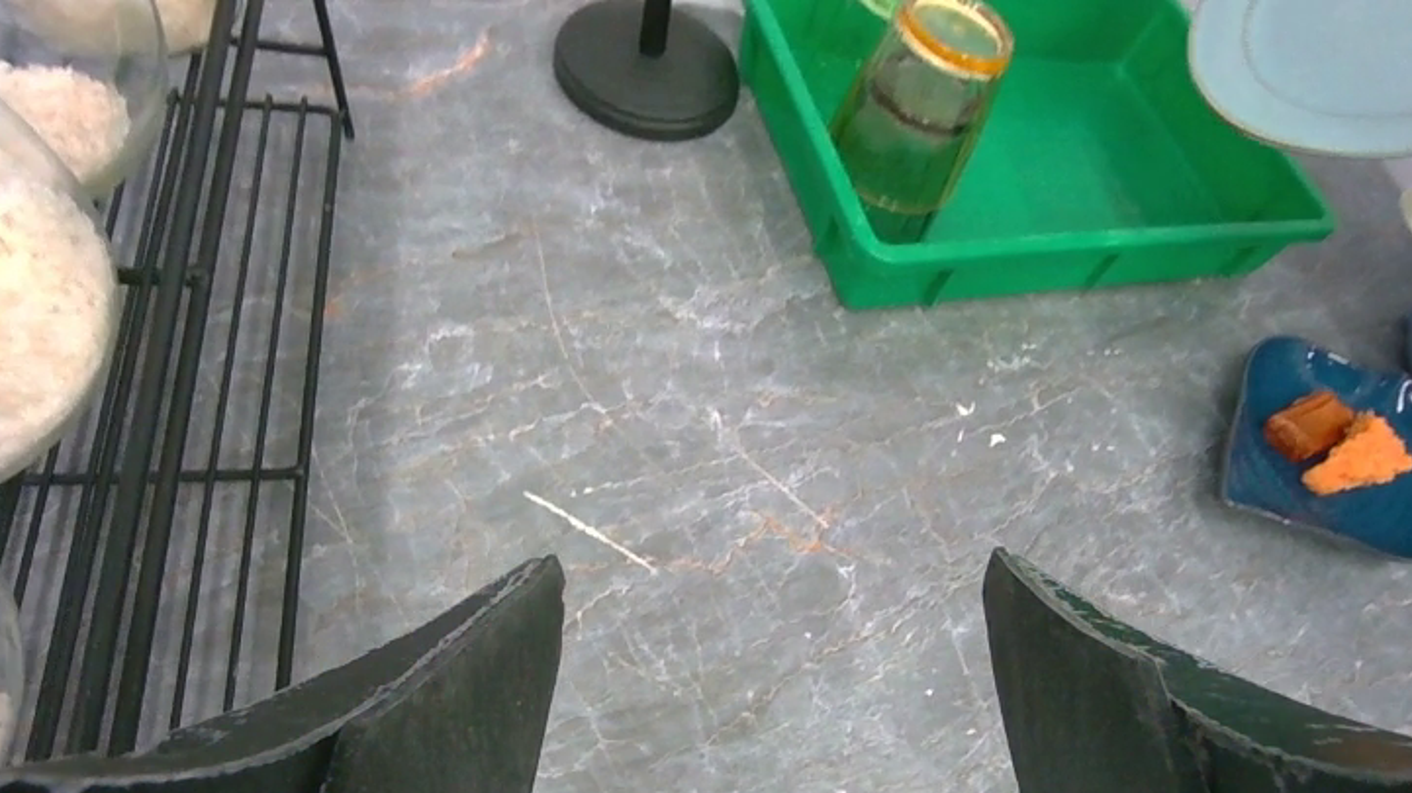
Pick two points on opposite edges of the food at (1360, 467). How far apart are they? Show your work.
Physical size ≈ 5.1 cm
Edge pixels: (1338, 493), (1393, 432)
Size in the image = √((1393 - 1338)² + (493 - 432)²) = 82 px
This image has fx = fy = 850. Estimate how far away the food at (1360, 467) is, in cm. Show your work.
Depth = focal length × physical size / size in the image = 850 × 5.1 / 82 = 52.9 cm
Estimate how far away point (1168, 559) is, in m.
0.47
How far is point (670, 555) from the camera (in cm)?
39.0
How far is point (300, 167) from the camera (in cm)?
43.1
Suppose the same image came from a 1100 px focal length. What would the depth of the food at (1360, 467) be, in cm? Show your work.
Depth = focal length × physical size / size in the image = 1100 × 5.1 / 82 = 68.4 cm
